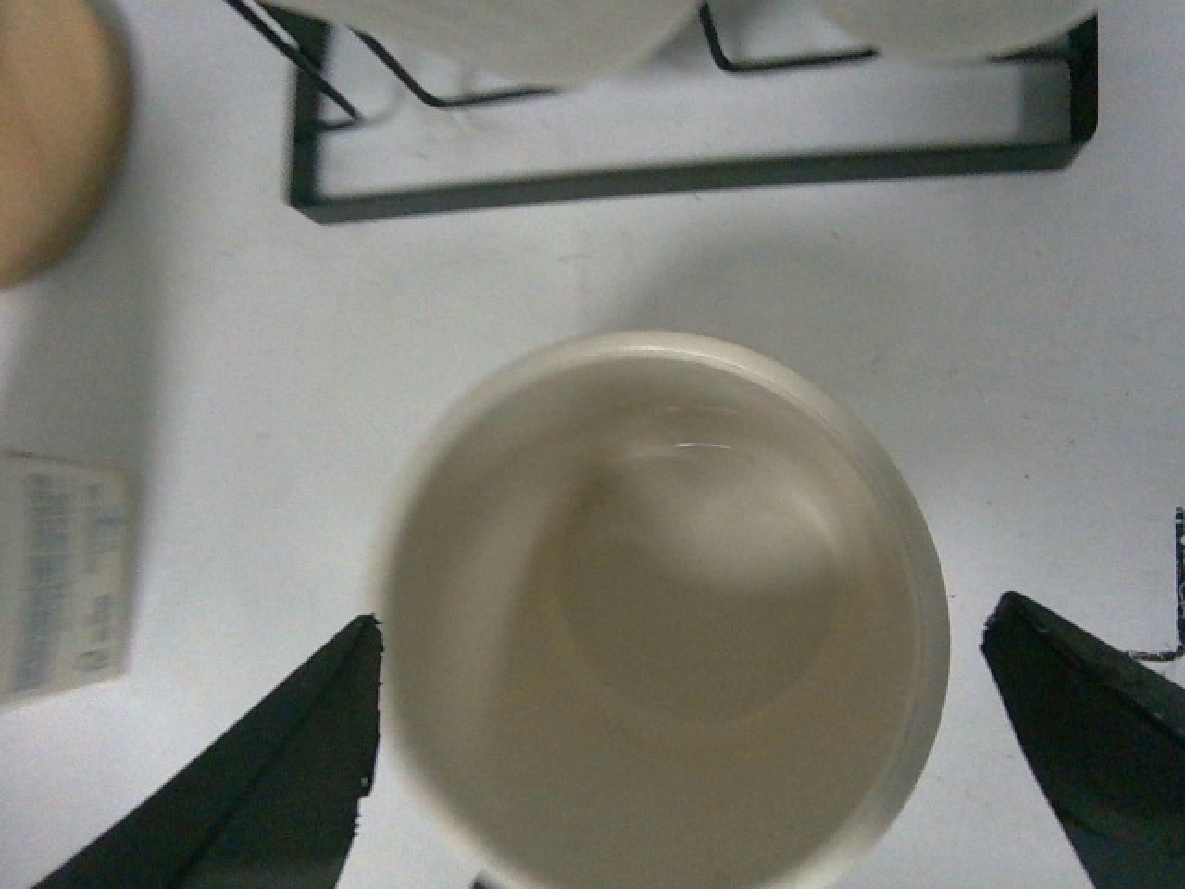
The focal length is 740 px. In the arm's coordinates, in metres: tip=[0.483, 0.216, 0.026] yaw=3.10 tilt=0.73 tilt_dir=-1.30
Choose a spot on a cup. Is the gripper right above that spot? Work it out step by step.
Cup: at (663, 602)
Spot straight below the gripper: (716, 598)
Error right in the image ≈ -0.014 m
Error up in the image ≈ -0.002 m
Image right, in the arm's axes = (cos(yaw), sin(yaw)) = (cos(3.10), sin(3.10)) = (-0.999, 0.042)
Image up, in the arm's axes = (-sin(yaw), cos(yaw)) = (-0.042, -0.999)
Move = error right × image right + error up × image up = -0.014 × (-0.999, 0.042) + (-0.002) × (-0.042, -0.999) = (0.014, 0.001) m
Goal = tip + move = (0.483, 0.216) + (0.014, 0.001) = (0.497, 0.217) m
Distance to move = √(0.014² + 0.001²) = 0.014 m
Lined up (within 0.02 m)? 0.014 < 0.02, so yes
